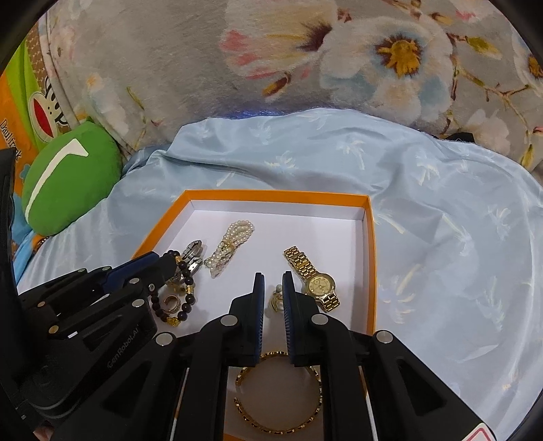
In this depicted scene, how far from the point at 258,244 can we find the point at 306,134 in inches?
6.41

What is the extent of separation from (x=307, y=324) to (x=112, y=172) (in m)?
0.531

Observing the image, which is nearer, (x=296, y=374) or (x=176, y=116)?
(x=296, y=374)

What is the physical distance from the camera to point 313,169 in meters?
0.228

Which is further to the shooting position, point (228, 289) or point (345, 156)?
point (345, 156)

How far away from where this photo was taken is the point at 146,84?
27.6cm

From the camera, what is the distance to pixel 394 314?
12.6cm

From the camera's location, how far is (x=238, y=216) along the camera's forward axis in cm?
22.9

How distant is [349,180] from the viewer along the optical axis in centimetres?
21.7

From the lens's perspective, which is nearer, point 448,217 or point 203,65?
point 448,217

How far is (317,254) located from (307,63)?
0.866ft

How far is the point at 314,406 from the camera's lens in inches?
3.67

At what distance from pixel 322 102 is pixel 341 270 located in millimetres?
261

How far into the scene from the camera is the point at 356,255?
169 mm

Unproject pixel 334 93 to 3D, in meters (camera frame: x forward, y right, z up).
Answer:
(0.264, 0.094, 0.205)

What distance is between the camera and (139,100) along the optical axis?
306mm

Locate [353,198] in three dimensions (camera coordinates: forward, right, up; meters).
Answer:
(0.183, 0.074, 0.027)
